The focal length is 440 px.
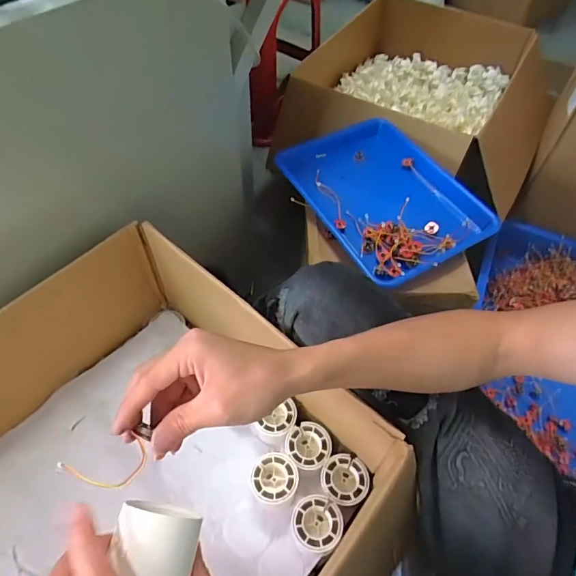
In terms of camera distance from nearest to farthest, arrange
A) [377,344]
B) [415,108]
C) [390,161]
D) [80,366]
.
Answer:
[377,344], [80,366], [390,161], [415,108]

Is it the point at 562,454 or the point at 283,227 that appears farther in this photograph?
the point at 283,227

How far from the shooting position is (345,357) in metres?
0.36

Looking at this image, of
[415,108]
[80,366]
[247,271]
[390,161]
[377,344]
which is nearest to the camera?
[377,344]

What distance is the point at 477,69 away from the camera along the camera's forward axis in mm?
1198

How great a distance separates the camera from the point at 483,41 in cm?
131.8

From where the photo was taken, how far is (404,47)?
1.24 m

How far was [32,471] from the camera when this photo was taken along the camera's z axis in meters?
0.55

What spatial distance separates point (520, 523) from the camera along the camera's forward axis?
401mm

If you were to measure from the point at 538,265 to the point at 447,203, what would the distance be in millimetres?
487

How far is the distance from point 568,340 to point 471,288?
30.9cm

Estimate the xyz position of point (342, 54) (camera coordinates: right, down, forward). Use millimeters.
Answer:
(147, -635, 1192)

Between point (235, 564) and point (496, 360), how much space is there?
0.35 meters

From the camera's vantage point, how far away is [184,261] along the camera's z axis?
1.745 feet

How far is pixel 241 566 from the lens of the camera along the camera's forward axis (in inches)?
19.10

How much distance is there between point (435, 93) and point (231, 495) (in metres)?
1.19

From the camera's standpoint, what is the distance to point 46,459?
55.6cm

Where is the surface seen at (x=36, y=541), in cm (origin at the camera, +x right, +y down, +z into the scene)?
(-28.5, 28.7, 49.7)

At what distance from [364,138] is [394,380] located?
593 mm

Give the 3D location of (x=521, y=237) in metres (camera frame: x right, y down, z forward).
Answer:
(0.571, -0.124, 1.072)

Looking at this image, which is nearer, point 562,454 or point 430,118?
point 562,454

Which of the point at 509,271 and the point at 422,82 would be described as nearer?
the point at 509,271

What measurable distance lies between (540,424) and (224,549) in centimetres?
67.3
